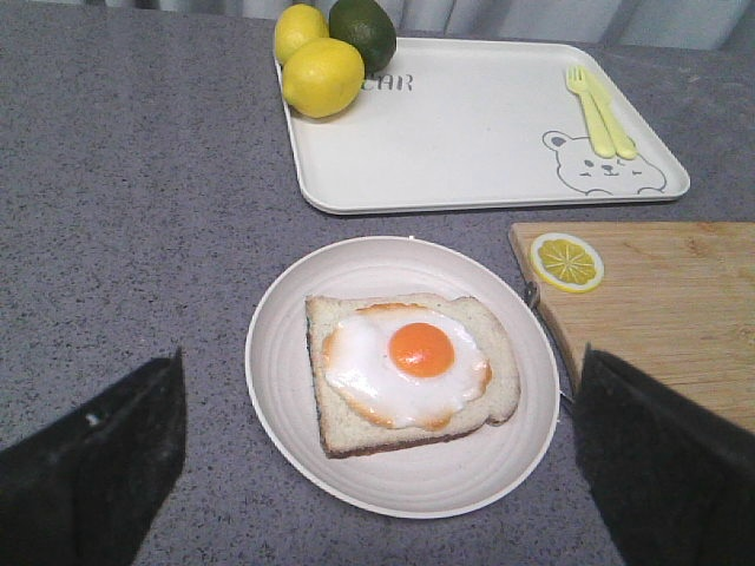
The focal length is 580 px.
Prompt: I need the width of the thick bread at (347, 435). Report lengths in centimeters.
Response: That'd be about 13.3cm.

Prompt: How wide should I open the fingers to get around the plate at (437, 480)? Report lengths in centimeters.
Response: I'd say 19.5cm.

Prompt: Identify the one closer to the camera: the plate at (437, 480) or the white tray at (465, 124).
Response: The plate is nearer.

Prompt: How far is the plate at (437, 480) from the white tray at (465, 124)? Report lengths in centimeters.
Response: About 36.3cm.

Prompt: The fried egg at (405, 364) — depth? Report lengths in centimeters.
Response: 36.0cm.

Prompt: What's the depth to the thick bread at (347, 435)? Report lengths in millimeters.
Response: It's 333mm away.

